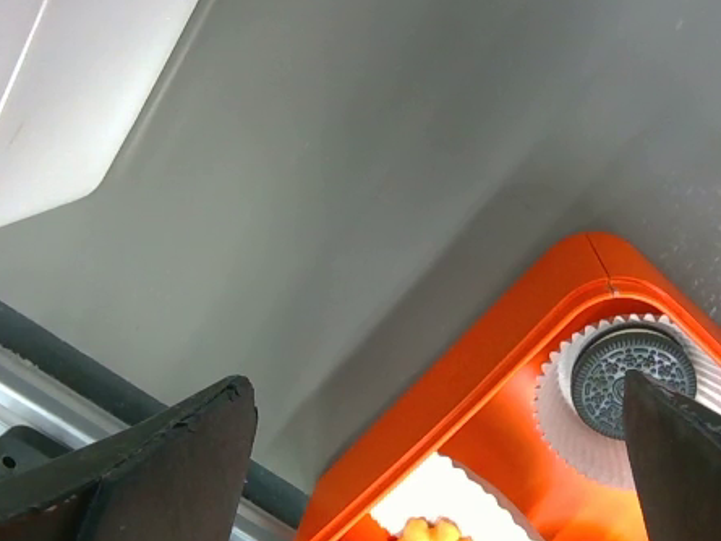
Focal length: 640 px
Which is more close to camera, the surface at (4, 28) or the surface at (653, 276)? the surface at (4, 28)
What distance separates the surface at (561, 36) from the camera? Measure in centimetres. 20.6 cm
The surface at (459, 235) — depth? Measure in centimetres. 23.3 cm
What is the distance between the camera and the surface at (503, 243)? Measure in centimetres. 23.1 cm
